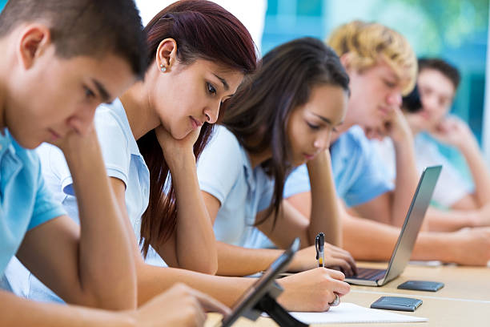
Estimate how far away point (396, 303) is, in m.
2.529
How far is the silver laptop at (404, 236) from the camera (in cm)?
300.7
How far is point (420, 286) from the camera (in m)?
2.859
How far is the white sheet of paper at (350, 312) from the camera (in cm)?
238.3
